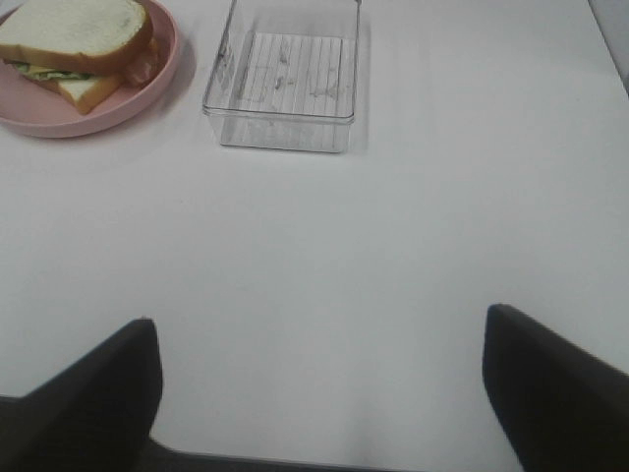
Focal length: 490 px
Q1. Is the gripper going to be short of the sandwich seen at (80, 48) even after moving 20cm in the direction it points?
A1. Yes

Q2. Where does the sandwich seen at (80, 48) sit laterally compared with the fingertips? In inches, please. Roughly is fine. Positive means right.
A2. -8

